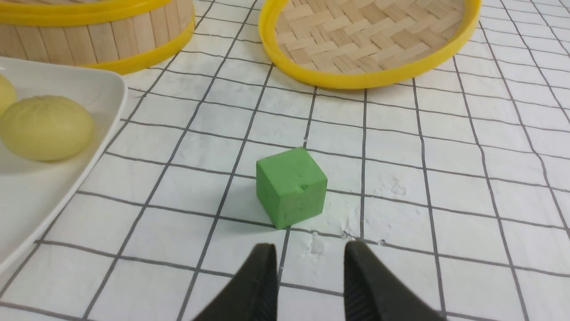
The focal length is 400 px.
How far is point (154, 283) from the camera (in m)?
0.234
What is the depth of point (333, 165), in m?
0.311
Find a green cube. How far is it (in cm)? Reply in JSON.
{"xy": [291, 187], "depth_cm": 24.5}
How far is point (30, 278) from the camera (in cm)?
23.0
